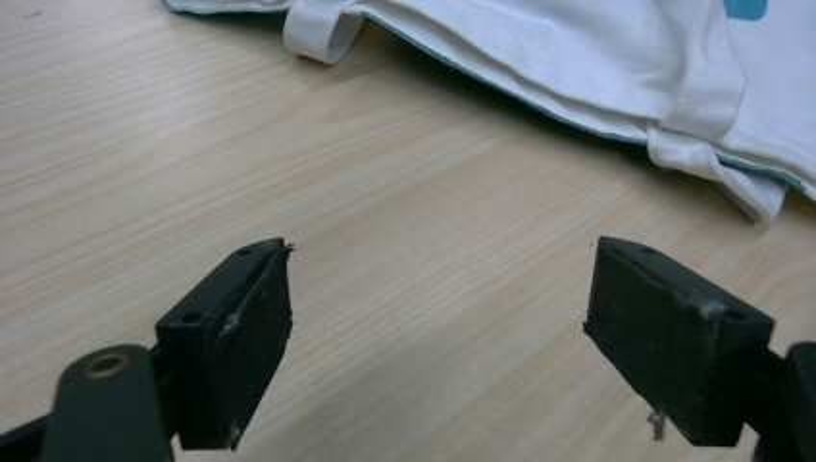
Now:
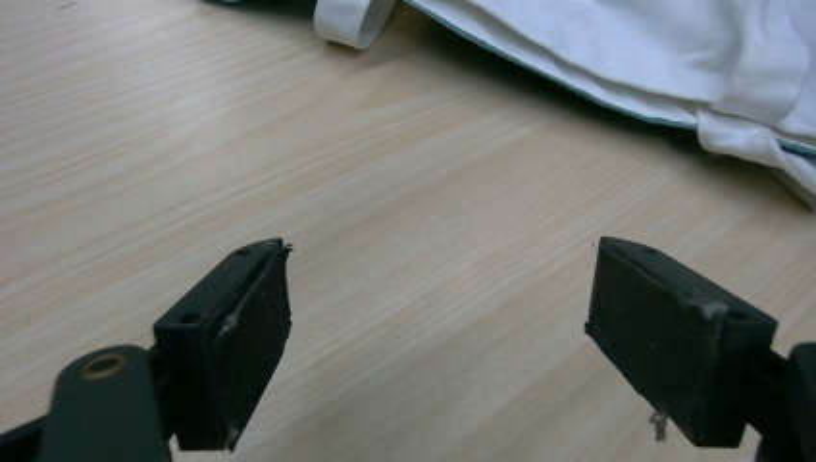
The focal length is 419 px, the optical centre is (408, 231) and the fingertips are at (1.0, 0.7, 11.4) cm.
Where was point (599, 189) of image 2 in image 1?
[557, 200]
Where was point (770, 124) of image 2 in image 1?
[713, 140]
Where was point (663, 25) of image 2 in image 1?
[616, 46]
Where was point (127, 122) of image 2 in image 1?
[94, 132]
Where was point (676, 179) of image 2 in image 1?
[629, 192]
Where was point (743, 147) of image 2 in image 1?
[688, 162]
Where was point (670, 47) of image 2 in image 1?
[624, 66]
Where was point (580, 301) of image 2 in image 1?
[536, 308]
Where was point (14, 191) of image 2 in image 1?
out of view
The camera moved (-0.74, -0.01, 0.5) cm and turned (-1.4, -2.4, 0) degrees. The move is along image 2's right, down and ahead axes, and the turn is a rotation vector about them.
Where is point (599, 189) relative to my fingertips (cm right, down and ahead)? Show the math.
Match in image 1: (557, 200)
Lens distortion: small
With the camera's turn undone = (557, 200) rotated by (1.4, 2.4, 0) degrees = (577, 189)
Shift in x = 577 - 599 = -22 px
Pixels from centre = 577 - 408 = 169 px
Depth = (focal length * move right - pixels from centre * move ahead) / shift = (419 * (-0.74) - 169 * 0.5) / (-22) = (-310.06 - 84.5) / (-22) = -394.56 / (-22) = 17.9 cm
Right of the camera = (x - centre x) * depth / focal length = (599 - 408) * 17.9 / 419 = 8.2 cm
Down from the camera = (y - centre y) * depth / focal length = (189 - 231) * 17.9 / 419 = -1.8 cm
From the fingertips = (right, down, depth) - fingertips = (8.2, -1.8, 17.9) - (1.0, 0.7, 11.4) = (7.2, -2.5, 6.5) cm
Between the fingers? no
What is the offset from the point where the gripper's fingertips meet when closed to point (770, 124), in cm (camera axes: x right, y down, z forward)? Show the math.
Match in image 1: (713, 140)
Lens distortion: small
With the camera's turn undone = (713, 140) rotated by (1.4, 2.4, 0) degrees = (743, 126)
Shift in x = 743 - 770 = -27 px
Pixels from centre = 743 - 408 = 335 px
Depth = (focal length * move right - pixels from centre * move ahead) / shift = (419 * (-0.74) - 335 * 0.5) / (-27) = (-310.06 - 167.5) / (-27) = -477.56 / (-27) = 17.7 cm
Right of the camera ~ 15.5 cm
Down from the camera ~ -4.6 cm
From the fingertips = (right, down, depth) - fingertips = (15.5, -4.6, 17.7) - (1.0, 0.7, 11.4) = (14.5, -5.3, 6.3) cm
Between the fingers? no
